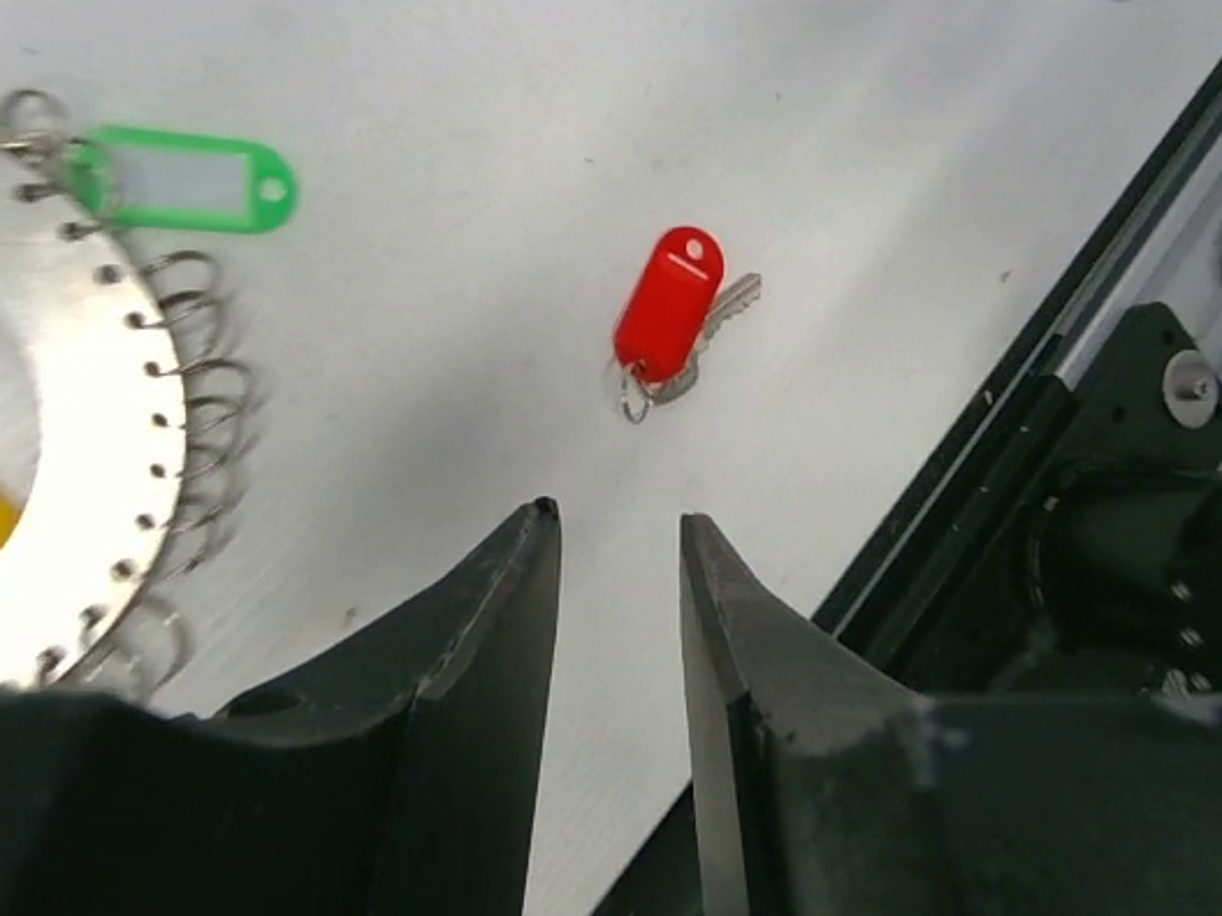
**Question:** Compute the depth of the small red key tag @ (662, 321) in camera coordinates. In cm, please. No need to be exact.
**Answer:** 26

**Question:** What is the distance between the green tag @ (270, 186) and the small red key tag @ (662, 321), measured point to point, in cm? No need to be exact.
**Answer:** 11

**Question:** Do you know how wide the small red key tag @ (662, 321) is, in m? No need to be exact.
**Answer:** 0.02

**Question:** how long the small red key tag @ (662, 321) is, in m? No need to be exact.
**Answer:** 0.05

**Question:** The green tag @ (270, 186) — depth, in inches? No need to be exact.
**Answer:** 9

